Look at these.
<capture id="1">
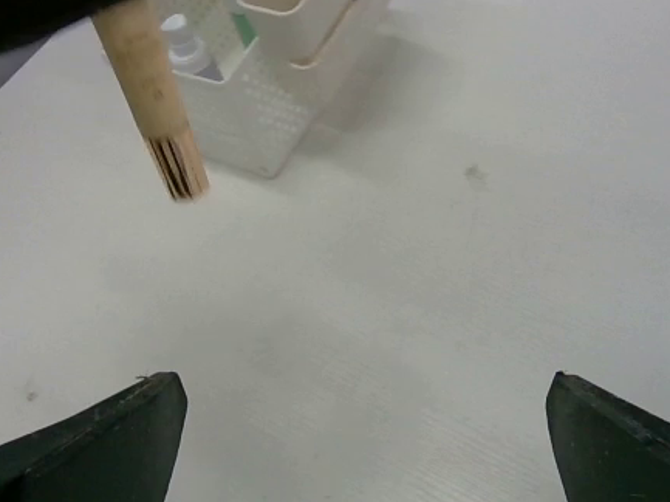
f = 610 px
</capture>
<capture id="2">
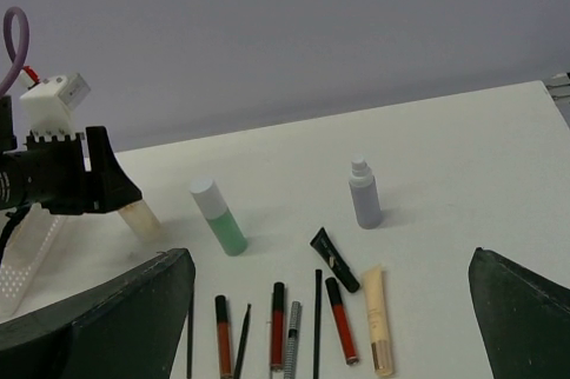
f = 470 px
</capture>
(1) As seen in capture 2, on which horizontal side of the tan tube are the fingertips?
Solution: left
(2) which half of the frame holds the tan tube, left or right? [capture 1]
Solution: left
